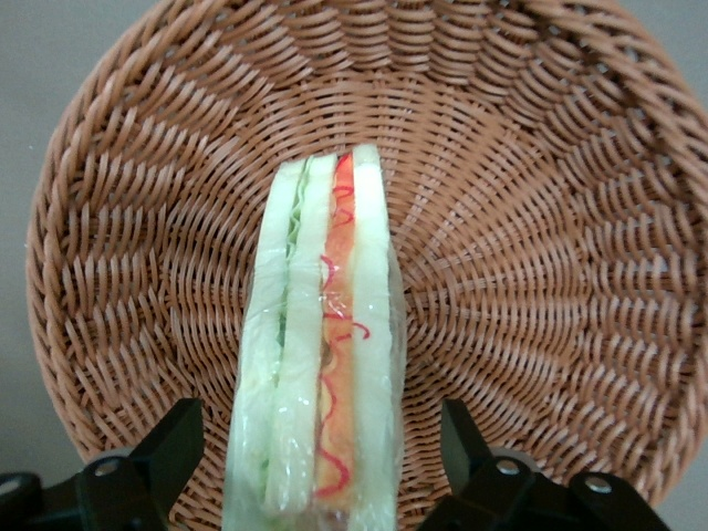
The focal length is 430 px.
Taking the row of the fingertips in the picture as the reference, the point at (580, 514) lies below it.
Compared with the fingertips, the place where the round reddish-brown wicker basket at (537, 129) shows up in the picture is higher.
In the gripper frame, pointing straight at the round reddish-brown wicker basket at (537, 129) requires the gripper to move up.
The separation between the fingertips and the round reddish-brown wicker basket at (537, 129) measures 15 cm.
